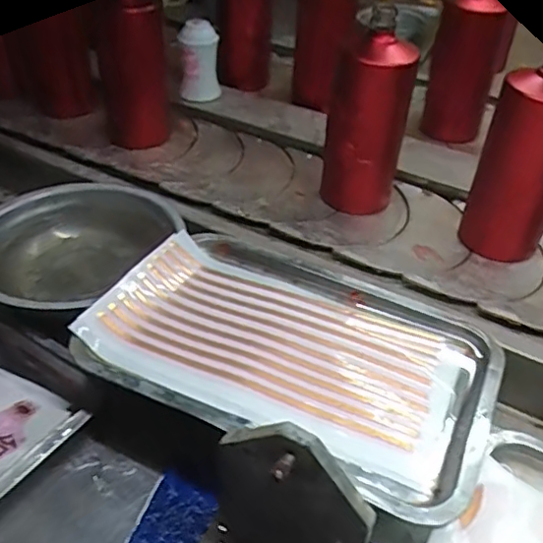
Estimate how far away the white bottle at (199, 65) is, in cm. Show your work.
Edges: (197, 18), (201, 103)
Real size ≈ 12.2 cm
Size in the image = √((201 - 197)² + (103 - 18)²) = 85 px
Focal length ≈ 580 px
Distance = focal length · real size / size in the image = 580 · 12.2 / 85 = 83.2 cm
